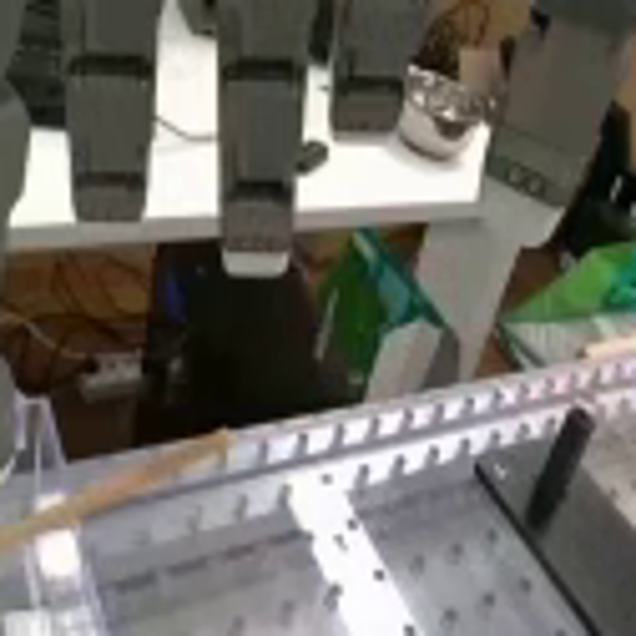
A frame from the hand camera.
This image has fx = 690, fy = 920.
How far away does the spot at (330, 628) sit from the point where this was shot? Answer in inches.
12.3
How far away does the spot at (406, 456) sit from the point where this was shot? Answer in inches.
15.9
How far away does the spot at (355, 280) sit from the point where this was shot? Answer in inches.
57.3
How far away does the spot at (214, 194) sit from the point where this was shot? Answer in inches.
26.8
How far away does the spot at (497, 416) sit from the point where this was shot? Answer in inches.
18.2
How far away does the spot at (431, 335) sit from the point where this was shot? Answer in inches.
49.4
